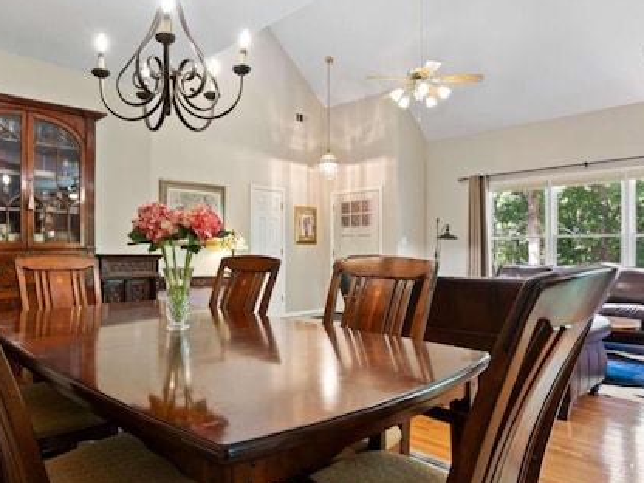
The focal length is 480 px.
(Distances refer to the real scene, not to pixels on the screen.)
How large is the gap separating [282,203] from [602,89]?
403 cm

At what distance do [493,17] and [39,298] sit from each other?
550cm

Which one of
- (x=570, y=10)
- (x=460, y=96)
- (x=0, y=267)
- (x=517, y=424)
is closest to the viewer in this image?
(x=517, y=424)

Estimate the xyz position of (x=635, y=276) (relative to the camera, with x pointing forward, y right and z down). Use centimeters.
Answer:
(590, 344, 41)

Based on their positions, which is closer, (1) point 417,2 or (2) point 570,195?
(1) point 417,2

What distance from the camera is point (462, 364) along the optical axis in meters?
1.27

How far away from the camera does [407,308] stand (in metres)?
1.90

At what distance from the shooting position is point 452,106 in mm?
6928

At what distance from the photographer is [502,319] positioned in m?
3.33

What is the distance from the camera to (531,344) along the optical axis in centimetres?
75

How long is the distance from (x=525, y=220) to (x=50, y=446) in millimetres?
6797

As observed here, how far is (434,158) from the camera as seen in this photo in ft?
25.1

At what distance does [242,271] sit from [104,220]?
2.43 meters

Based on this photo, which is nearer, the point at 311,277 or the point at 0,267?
the point at 0,267

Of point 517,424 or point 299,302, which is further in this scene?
point 299,302

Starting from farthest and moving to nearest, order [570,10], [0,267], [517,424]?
[570,10] > [0,267] > [517,424]

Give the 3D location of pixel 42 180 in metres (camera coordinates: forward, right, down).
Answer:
(3.45, -2.14, -0.47)

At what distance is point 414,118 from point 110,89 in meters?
4.41

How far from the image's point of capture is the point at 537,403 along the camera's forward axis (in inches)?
34.7

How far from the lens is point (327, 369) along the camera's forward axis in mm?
1172

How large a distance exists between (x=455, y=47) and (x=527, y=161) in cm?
185

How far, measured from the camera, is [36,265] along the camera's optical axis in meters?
2.27

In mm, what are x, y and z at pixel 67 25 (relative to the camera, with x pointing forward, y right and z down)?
(3535, -1960, -1661)
